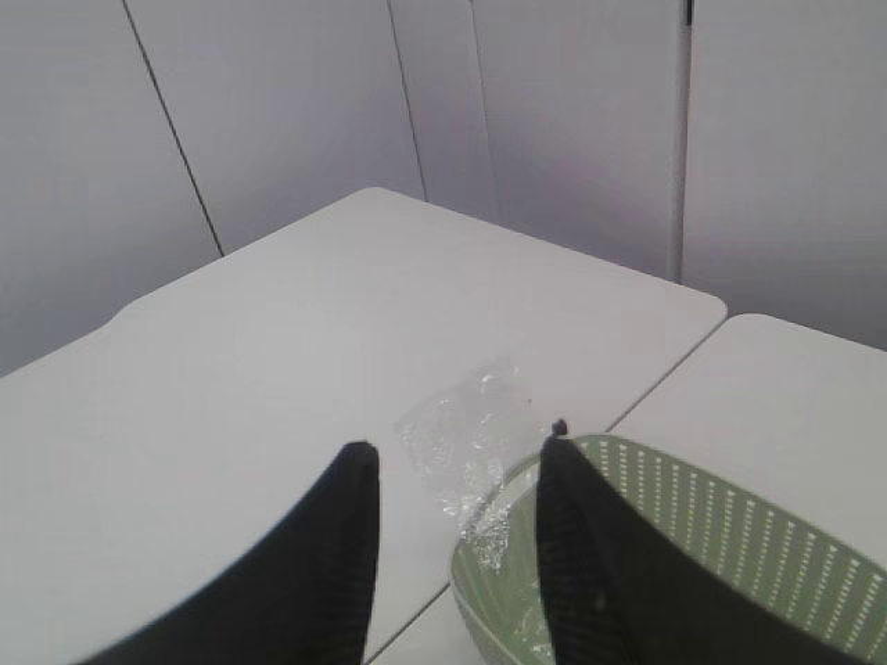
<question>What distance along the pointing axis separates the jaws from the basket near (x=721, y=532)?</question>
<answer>About 230 mm.</answer>
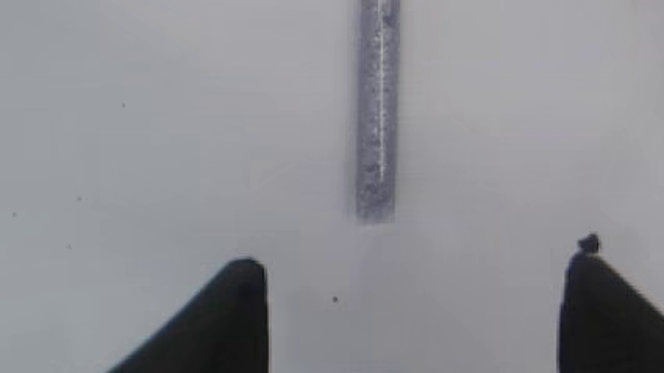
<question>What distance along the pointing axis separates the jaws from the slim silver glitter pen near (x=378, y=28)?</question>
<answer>About 153 mm.</answer>
